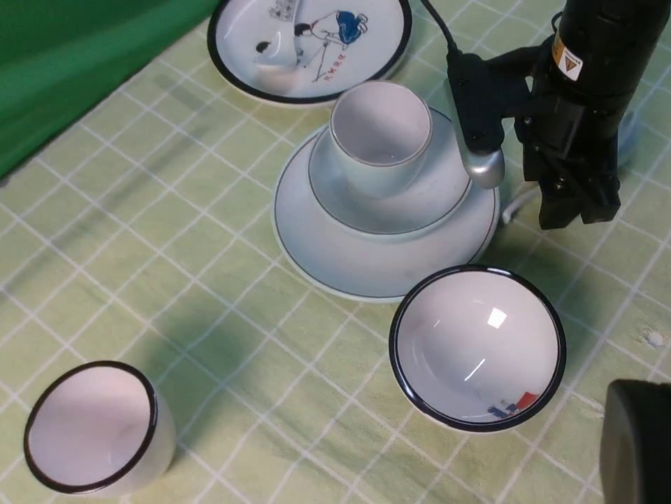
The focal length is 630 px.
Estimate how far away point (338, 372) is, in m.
0.449
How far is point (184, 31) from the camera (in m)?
0.608
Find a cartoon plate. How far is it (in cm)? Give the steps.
Position in the image: (350, 37)
Edge pixels: (209, 52), (403, 52)
Size in the image = 403 - 209 = 194 px
True size: about 17.5 cm
Depth = focal length * true size / size in the image = 630 * 17.5 / 194 = 56.8 cm
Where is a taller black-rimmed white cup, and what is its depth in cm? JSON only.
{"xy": [98, 436], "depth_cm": 39.1}
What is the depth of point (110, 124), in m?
0.560
